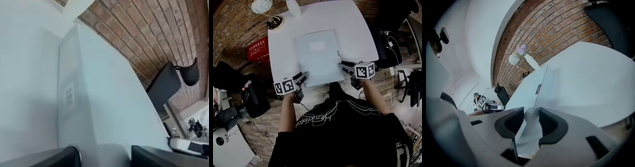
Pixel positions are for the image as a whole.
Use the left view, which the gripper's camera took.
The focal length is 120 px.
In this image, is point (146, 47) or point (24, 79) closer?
point (24, 79)

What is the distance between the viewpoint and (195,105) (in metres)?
2.348

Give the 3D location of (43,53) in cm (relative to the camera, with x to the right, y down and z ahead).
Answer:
(-8.6, -4.3, 16.2)

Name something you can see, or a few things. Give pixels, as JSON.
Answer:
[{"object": "folder", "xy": [96, 97]}]

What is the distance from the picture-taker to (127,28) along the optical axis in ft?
2.248

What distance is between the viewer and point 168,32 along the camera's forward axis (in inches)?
30.57

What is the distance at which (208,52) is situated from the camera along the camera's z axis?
1075 millimetres

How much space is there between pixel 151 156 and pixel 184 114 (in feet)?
9.933

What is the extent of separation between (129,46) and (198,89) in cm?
182.5

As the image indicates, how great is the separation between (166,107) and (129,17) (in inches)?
48.56

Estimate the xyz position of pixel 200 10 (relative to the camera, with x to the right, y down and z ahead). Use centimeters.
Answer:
(68.1, -53.1, 67.2)

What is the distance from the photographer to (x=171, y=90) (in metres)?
1.100

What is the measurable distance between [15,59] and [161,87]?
102.1 cm

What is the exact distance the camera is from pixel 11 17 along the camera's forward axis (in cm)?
19.2

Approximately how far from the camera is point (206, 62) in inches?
47.71

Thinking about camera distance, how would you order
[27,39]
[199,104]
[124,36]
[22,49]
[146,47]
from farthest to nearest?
[199,104] > [146,47] > [124,36] > [27,39] > [22,49]

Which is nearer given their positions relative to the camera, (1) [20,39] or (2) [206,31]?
(1) [20,39]

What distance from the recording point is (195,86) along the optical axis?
1.675 m
